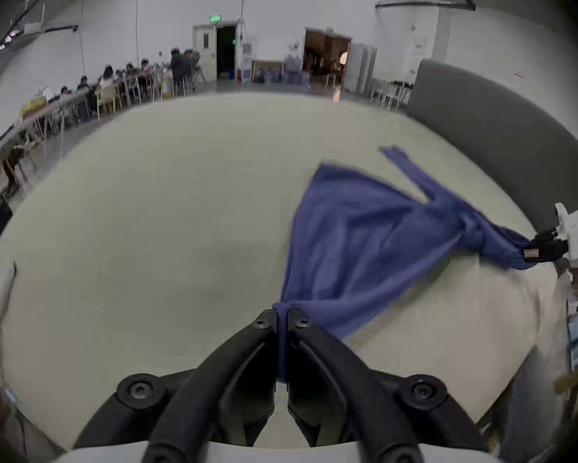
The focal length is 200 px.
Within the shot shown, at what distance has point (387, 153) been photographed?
517 mm

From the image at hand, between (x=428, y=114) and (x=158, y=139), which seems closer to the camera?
(x=158, y=139)

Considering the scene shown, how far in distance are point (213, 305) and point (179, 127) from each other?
563 mm

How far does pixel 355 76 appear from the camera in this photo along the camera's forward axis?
15.851 feet

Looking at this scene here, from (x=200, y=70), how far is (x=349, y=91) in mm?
5021

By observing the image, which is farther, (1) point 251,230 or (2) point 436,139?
(2) point 436,139

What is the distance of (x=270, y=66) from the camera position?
4510 millimetres

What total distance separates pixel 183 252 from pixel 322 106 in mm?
912

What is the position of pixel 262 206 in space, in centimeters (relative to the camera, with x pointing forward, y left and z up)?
(30.4, 4.2, 3.9)

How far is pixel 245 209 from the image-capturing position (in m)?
0.296

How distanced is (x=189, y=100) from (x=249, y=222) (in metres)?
0.927

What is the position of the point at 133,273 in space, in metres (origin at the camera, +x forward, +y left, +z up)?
(0.206, 0.206, -0.059)

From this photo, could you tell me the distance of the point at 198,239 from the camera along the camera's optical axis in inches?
9.97

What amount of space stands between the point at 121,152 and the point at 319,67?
806.5 centimetres

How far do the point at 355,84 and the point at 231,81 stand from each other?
13.227ft

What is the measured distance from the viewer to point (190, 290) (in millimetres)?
209

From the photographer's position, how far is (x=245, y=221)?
11.14 inches

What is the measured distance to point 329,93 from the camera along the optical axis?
449.3 centimetres

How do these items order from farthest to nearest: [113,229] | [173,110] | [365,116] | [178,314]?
[365,116], [173,110], [113,229], [178,314]

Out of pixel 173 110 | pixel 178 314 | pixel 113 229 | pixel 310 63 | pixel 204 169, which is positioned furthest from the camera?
pixel 310 63

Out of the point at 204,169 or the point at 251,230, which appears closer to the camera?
the point at 251,230

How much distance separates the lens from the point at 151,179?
31.4cm

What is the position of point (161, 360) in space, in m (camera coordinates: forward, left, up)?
(0.151, 0.133, -0.140)
